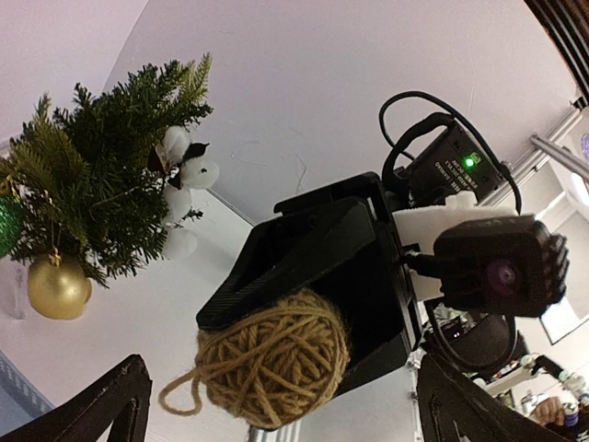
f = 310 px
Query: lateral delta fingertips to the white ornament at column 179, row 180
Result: That's 8.8 centimeters to the left.
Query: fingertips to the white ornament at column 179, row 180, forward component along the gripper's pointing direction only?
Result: Around 17.7 centimeters to go.
